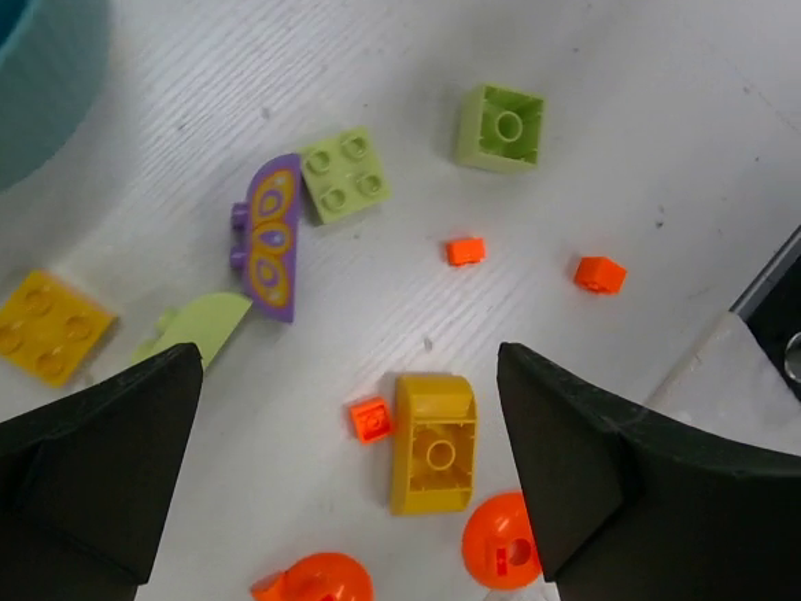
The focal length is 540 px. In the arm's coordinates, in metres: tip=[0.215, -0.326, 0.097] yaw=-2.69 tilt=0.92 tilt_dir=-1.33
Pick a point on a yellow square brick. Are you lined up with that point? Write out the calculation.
Yellow square brick: pixel (50, 324)
Spot straight below the gripper: (299, 335)
Offset right in the picture ≈ -0.092 m
Offset up in the picture ≈ 0.007 m
Picture right, in the arm's axes = (cos(yaw), sin(yaw)) = (cos(-2.69), sin(-2.69)) = (-0.900, -0.436)
Picture up, in the arm's axes = (-sin(yaw), cos(yaw)) = (0.436, -0.900)
Move = offset right × picture right + offset up × picture up = -0.092 × (-0.900, -0.436) + 0.007 × (0.436, -0.900) = (0.086, 0.034) m
New position = tip + move = (0.215, -0.326) + (0.086, 0.034) = (0.301, -0.292) m
Distance to move = √(0.086² + 0.034²) = 0.092 m
Lined up (within 0.02 m)? 0.092 ≥ 0.02, so no
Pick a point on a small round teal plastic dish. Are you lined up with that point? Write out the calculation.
Small round teal plastic dish: pixel (50, 29)
Spot straight below the gripper: (299, 335)
Offset right in the picture ≈ -0.073 m
Offset up in the picture ≈ 0.080 m
Picture right, in the arm's axes = (cos(yaw), sin(yaw)) = (cos(-2.69), sin(-2.69)) = (-0.900, -0.436)
Picture up, in the arm's axes = (-sin(yaw), cos(yaw)) = (0.436, -0.900)
Move = offset right × picture right + offset up × picture up = -0.073 × (-0.900, -0.436) + 0.080 × (0.436, -0.900) = (0.101, -0.040) m
New position = tip + move = (0.215, -0.326) + (0.101, -0.040) = (0.316, -0.366) m
Distance to move = √(0.101² + (-0.040)²) = 0.109 m
Lined up (within 0.02 m)? 0.109 ≥ 0.02, so no
